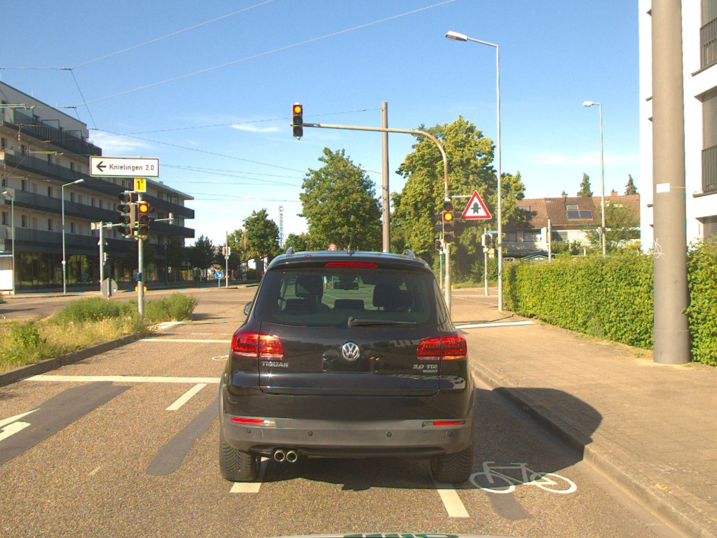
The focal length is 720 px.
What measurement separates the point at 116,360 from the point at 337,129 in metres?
9.75

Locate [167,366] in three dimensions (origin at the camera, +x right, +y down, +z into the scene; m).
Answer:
(-3.05, 1.49, 11.56)

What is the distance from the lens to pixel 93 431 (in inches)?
270

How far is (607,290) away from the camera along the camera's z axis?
14.2m

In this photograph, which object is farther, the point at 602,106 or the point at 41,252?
the point at 41,252

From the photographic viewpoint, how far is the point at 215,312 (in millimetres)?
25639

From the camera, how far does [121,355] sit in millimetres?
12827

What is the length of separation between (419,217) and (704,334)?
41713mm

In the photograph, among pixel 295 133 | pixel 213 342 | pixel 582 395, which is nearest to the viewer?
pixel 582 395

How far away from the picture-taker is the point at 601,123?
104ft

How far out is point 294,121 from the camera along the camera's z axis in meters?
19.2

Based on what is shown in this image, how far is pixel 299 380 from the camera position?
4.60m

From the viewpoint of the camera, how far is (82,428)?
6.92 meters

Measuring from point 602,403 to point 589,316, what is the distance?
304 inches

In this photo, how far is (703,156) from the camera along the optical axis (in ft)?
58.0

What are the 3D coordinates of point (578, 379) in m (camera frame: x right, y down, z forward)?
(2.89, 1.38, 9.48)

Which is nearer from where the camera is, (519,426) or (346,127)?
(519,426)

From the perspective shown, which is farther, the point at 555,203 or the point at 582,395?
the point at 555,203

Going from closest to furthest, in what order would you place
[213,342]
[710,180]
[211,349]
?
[211,349] < [213,342] < [710,180]

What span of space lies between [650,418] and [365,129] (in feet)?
45.2

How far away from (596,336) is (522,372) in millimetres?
4976

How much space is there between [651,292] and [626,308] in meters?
0.95

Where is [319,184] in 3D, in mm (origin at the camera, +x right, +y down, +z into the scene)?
(-3698, -7616, 68392)
